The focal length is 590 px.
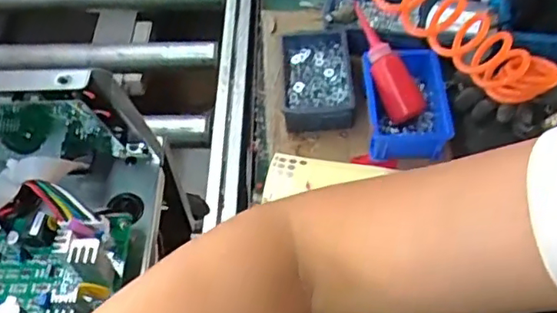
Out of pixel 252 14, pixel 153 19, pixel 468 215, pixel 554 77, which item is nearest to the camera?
pixel 468 215

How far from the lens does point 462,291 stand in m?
0.265

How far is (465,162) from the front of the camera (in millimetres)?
284

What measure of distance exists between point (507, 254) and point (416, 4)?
0.560 m

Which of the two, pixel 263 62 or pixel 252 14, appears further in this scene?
pixel 252 14

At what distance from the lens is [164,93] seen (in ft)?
4.130

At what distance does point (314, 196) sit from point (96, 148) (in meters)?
0.218

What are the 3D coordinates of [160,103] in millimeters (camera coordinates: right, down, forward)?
(-260, -116, 1305)

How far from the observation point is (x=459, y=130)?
0.795 meters

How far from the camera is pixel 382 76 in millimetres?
778

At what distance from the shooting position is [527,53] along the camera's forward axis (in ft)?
2.384

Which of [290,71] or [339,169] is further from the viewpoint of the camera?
[290,71]

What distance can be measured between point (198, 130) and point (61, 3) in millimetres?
434

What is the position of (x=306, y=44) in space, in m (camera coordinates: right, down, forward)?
(0.041, -0.161, 0.844)

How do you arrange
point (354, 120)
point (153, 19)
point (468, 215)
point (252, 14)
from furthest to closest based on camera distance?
point (153, 19), point (252, 14), point (354, 120), point (468, 215)

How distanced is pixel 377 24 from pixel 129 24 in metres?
0.633

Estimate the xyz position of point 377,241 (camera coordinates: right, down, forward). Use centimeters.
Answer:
(4.5, 3.9, 27.0)

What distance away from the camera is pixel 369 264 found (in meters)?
0.272

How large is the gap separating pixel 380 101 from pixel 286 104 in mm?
123

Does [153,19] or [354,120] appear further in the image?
[153,19]

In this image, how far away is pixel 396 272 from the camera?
26.8cm

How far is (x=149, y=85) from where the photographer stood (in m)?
1.217

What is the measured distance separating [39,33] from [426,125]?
32.29 inches
